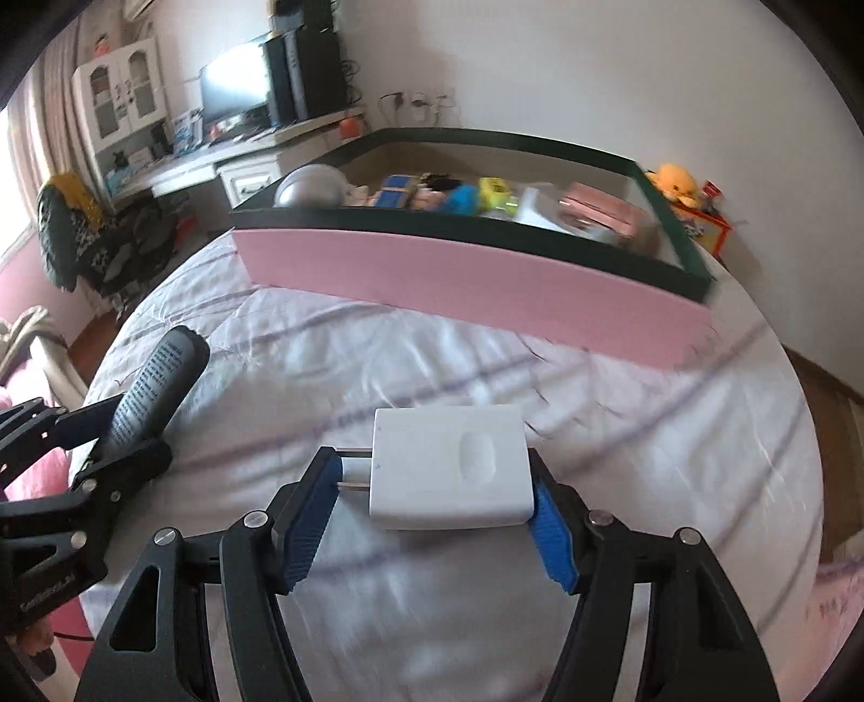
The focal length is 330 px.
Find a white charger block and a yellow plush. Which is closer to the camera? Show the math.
White charger block: pixel (445, 466), depth ~ 9.3 cm
Yellow plush: pixel (673, 181), depth ~ 69.5 cm
Comparison: 9.3 < 69.5
Closer to the camera: white charger block
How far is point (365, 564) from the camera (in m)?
0.098
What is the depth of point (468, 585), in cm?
9.2
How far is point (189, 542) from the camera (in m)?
0.062
